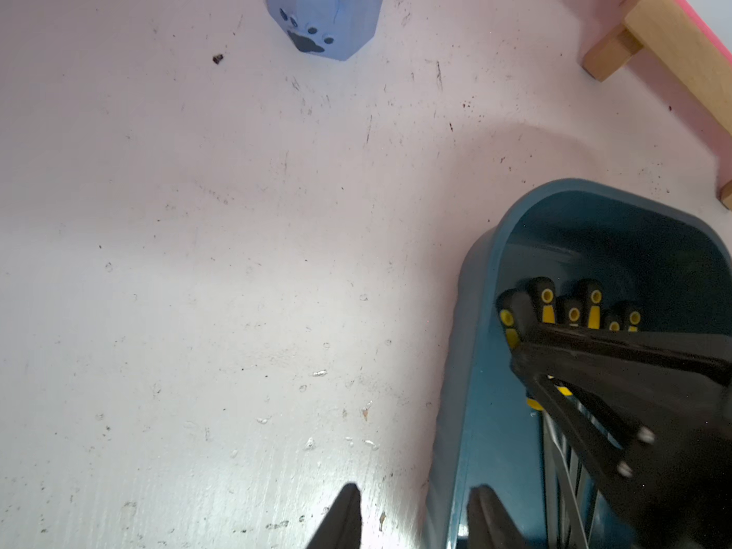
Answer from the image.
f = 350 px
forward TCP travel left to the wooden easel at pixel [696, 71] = 0.178 m
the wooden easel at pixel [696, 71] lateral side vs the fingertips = Right
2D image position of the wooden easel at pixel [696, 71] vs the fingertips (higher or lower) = Higher
